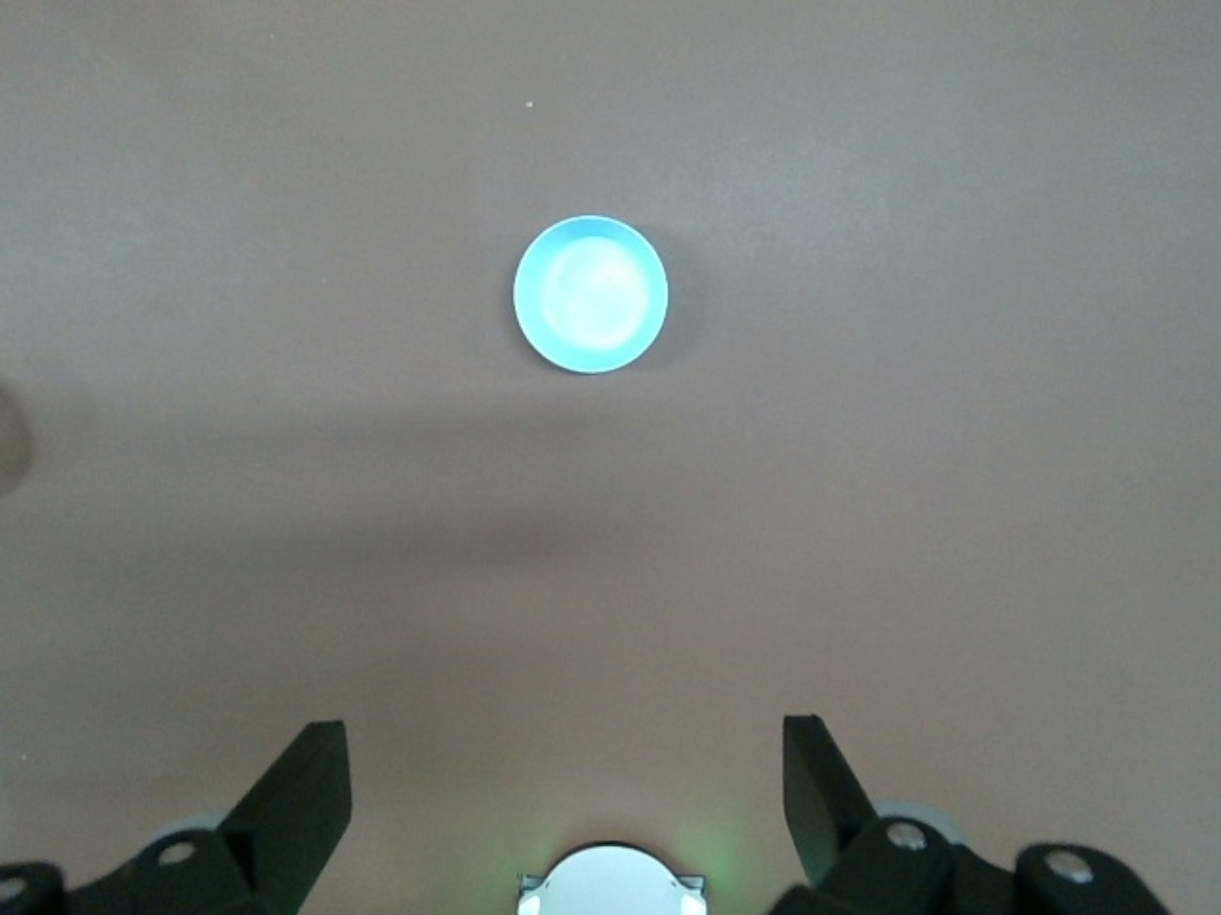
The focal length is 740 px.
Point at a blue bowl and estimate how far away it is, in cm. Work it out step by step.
Pixel: (592, 294)
Endpoints: (590, 216), (590, 372)
Apparent size = 372 - 216 = 156 px
Physical size ≈ 12.3 cm
Distance from the camera = focal length · physical size / apparent size = 740 · 12.3 / 156 = 58.3 cm
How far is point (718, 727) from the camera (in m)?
0.70
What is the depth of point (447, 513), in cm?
66.6
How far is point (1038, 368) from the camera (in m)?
0.61
